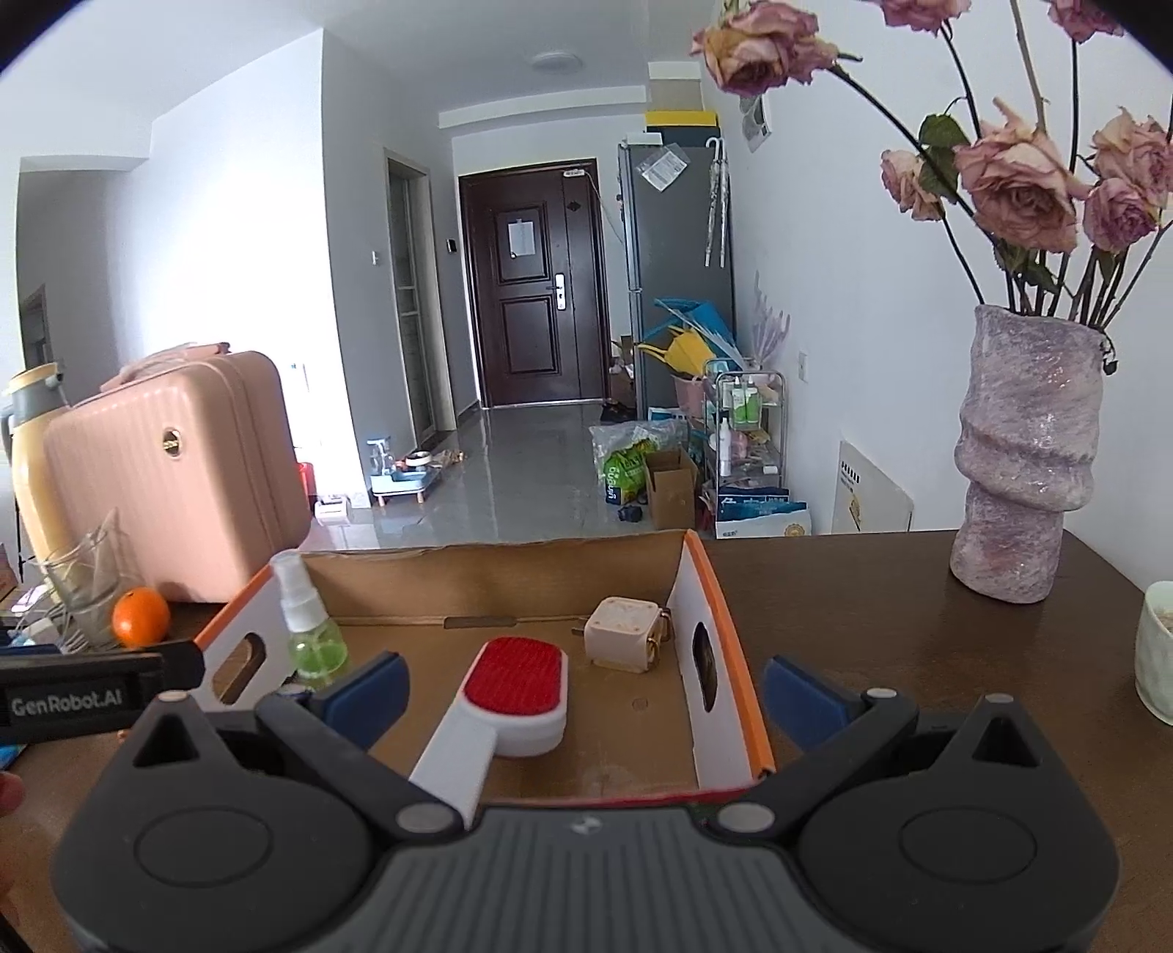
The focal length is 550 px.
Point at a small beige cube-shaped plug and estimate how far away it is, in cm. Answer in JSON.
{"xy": [624, 635], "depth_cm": 34.2}
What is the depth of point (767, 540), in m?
0.510
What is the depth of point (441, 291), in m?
3.736
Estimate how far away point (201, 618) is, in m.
0.441
